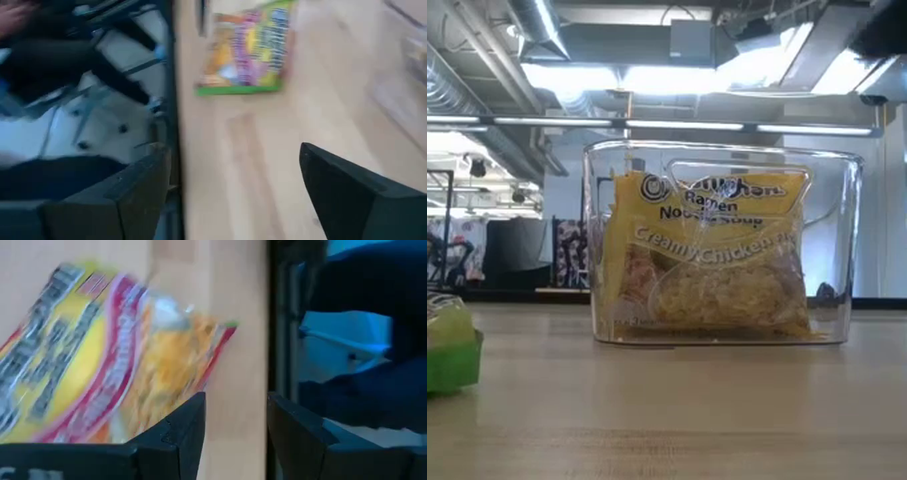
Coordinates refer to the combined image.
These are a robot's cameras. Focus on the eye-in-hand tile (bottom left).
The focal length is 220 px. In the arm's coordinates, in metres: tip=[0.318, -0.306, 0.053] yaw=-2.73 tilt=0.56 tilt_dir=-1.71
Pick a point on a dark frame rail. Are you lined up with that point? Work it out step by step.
Dark frame rail: at (283, 319)
Spot straight below the gripper: (206, 396)
Gap right in the image ≈ 0.065 m
Gap up in the image ≈ 0.063 m
Image right, in the arm's axes = (cos(yaw), sin(yaw)) = (cos(-2.73), sin(-2.73)) = (-0.916, -0.400)
Image up, in the arm's axes = (-sin(yaw), cos(yaw)) = (0.400, -0.916)
Move = gap right × image right + gap up × image up = 0.065 × (-0.916, -0.400) + 0.063 × (0.400, -0.916) = (-0.034, -0.084) m
New position = tip + move = (0.318, -0.306) + (-0.034, -0.084) = (0.284, -0.390) m
Length of the move = √((-0.034)² + (-0.084)²) = 0.091 m
Lined up (within 0.02 m)? 0.091 ≥ 0.02, so no
